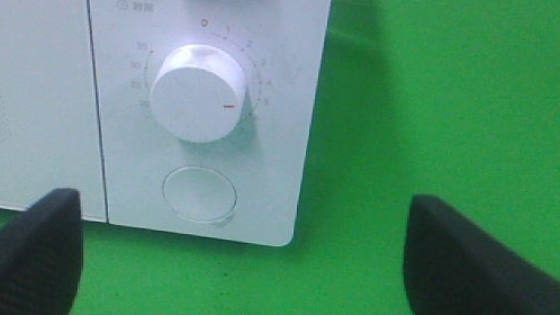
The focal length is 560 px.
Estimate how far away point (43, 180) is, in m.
0.27
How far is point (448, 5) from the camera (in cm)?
56.6
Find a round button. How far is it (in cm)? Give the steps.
Pixel: (199, 194)
Opposite edges: (163, 195), (235, 195)
Apparent size = 235 - 163 = 72 px
Physical size ≈ 3.4 cm
Depth = focal length · physical size / apparent size = 560 · 3.4 / 72 = 26.4 cm
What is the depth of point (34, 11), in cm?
22.0
